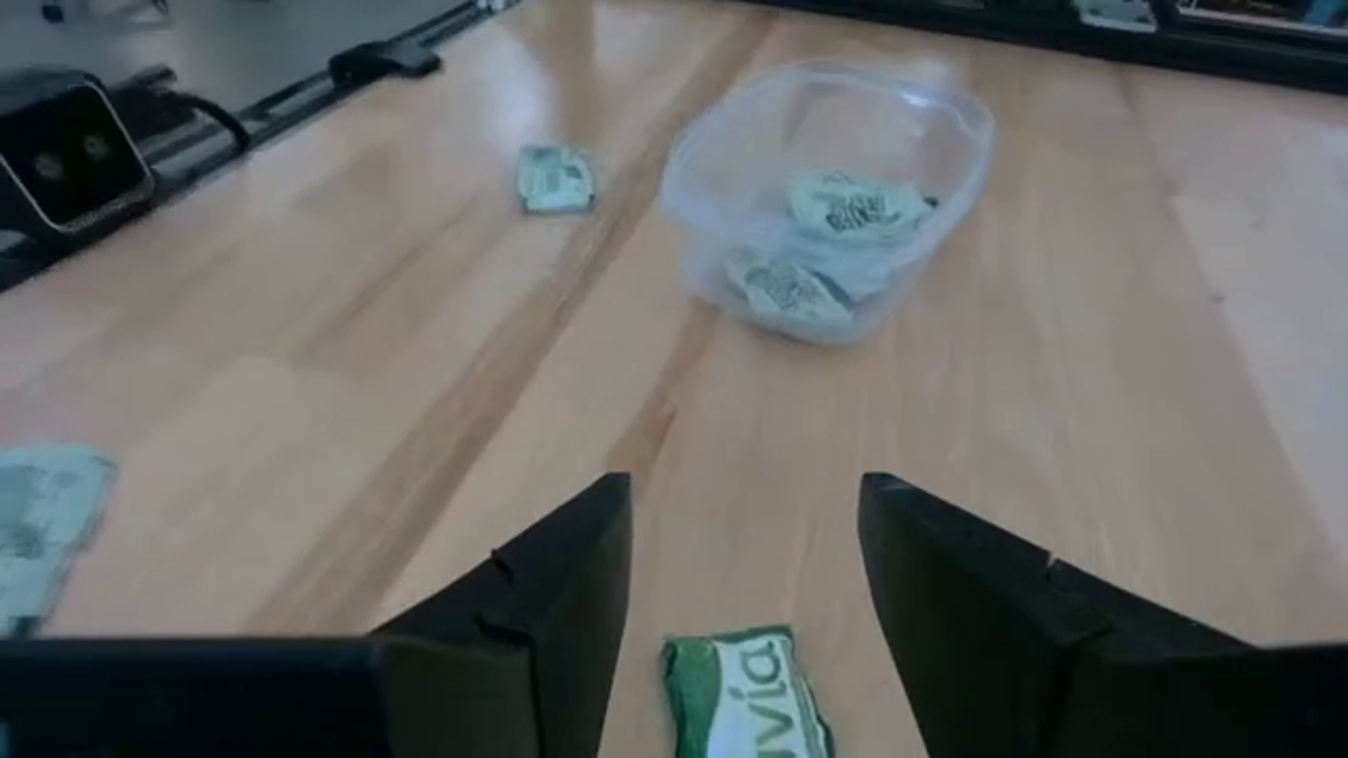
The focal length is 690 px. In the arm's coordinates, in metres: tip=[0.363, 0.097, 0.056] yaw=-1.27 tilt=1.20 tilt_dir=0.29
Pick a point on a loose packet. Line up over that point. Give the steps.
Loose packet: pixel (736, 695)
Spot straight below the gripper: (713, 659)
Offset right in the image ~ 0.004 m
Offset up in the image ~ -0.008 m
Image right, in the arm's axes = (cos(yaw), sin(yaw)) = (cos(-1.27), sin(-1.27)) = (0.296, -0.955)
Image up, in the arm's axes = (-sin(yaw), cos(yaw)) = (0.955, 0.296)
Move = offset right * image right + offset up * image up = 0.004 * (0.296, -0.955) + (-0.008) * (0.955, 0.296) = (-0.006, -0.006) m
Target = tip + move = (0.363, 0.097) + (-0.006, -0.006) = (0.357, 0.091) m
Distance to move = sqrt((-0.006)**2 + (-0.006)**2) = 0.008 m
Lined up already (within 0.02 m)? 0.008 < 0.02, so yes
